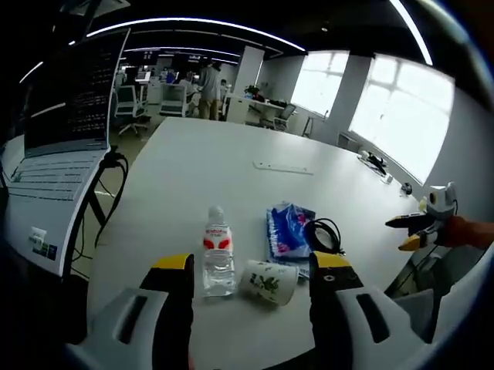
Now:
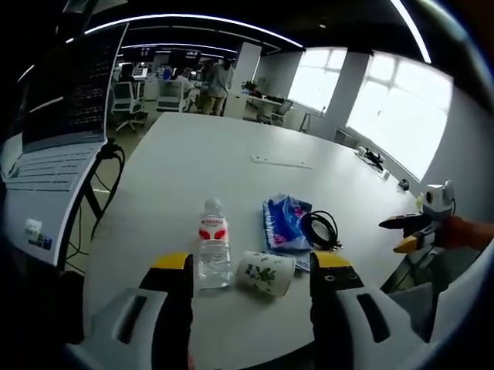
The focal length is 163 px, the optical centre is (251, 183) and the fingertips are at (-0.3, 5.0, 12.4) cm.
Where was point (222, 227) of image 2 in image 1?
[226, 236]
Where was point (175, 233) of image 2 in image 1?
[179, 241]
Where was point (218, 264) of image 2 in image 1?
[222, 274]
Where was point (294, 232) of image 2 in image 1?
[297, 240]
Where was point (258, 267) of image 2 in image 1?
[262, 276]
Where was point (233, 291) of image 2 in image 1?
[236, 300]
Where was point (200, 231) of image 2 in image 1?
[204, 241]
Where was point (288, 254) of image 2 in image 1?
[291, 263]
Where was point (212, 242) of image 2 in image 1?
[216, 251]
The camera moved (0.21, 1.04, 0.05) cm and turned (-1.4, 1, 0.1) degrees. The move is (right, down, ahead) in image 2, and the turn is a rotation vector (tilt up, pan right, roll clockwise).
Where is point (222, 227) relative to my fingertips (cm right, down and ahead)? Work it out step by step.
In image 1: (226, 236)
Lens distortion: small
Without the rotation = (226, 236) rotated by (1.4, -1, -0.1) degrees = (223, 232)
Disparity in y = 232 - 227 = 5 px, too small to triangulate
Depth by eye: about 26.1 cm
Right of the camera: about -4.9 cm
Down from the camera: about 7.3 cm
From the fingertips = (right, down, depth) - fingertips = (-4.9, 7.3, 26.1) - (-0.3, 5.0, 12.4) = (-4.6, 2.3, 13.7) cm
Between the fingers? no
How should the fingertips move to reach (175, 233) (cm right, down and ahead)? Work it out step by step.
In image 1: (179, 241)
Lens distortion: too large to triangulate
Depth by eye: about 28.1 cm
Right of the camera: about -14.8 cm
Down from the camera: about 9.6 cm
From the fingertips = (right, down, depth) - fingertips = (-14.8, 9.6, 28.1) - (-0.3, 5.0, 12.4) = (-14.5, 4.6, 15.7) cm
Between the fingers? no
